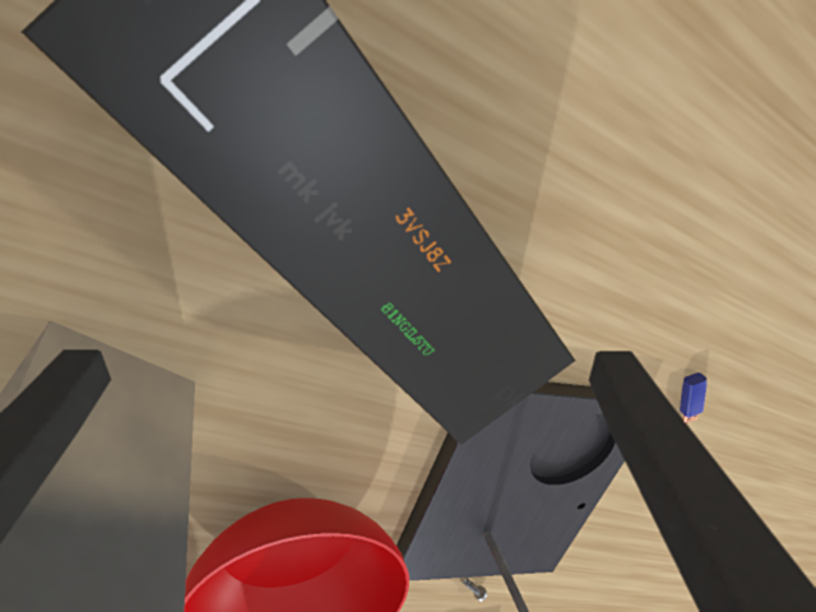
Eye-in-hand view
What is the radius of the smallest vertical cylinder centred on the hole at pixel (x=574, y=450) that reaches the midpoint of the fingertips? ~16.7 centimeters
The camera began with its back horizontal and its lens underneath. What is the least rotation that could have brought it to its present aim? ~35°
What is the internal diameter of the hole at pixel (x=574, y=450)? ~4.6 centimeters
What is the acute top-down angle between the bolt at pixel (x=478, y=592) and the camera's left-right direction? ~59°
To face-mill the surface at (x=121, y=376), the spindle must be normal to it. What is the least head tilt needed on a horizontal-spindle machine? ~0°
